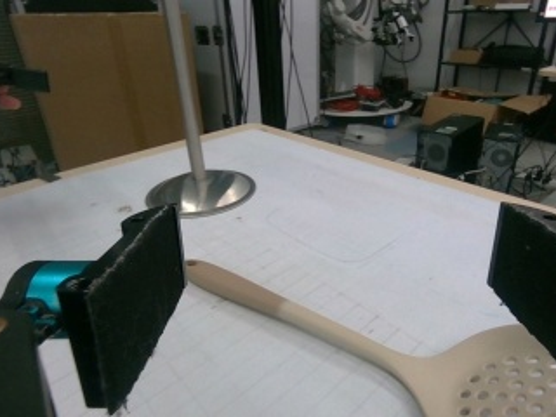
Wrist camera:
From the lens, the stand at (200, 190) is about 20.5 in away.
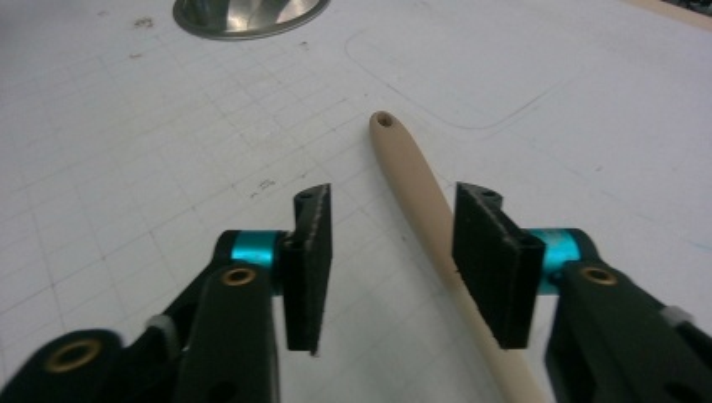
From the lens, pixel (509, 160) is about 8.2 in away.
